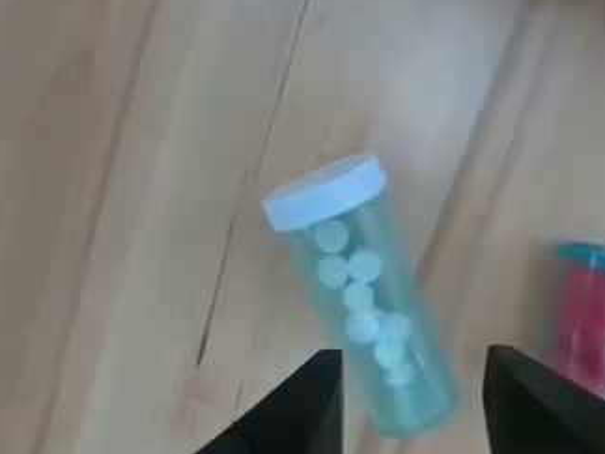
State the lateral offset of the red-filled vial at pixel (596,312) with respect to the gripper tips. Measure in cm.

Roughly 4.7 cm to the right for the red-filled vial at pixel (596,312).

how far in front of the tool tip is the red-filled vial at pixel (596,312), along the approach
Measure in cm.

It's 3.8 cm.

